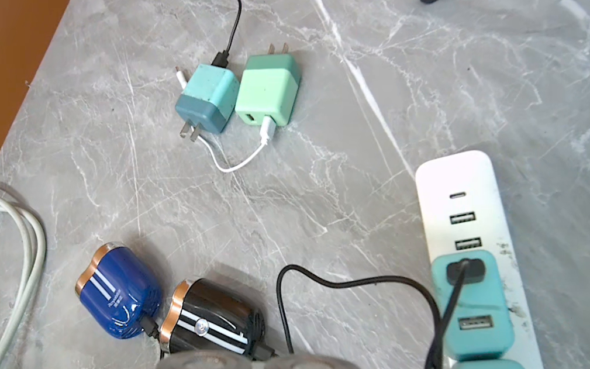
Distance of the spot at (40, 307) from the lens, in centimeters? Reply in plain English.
The spot at (40, 307) appears at a camera distance of 35 cm.
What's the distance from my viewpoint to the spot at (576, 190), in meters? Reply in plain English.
From the viewpoint of this photo, the spot at (576, 190) is 0.24 m away.
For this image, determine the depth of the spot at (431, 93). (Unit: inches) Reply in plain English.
From where the picture was taken, the spot at (431, 93) is about 12 in away.
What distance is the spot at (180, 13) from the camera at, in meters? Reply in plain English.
The spot at (180, 13) is at a depth of 0.42 m.
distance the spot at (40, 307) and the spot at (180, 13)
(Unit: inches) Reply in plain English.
The distance of the spot at (40, 307) from the spot at (180, 13) is about 12 in.
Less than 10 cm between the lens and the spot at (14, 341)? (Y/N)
N.
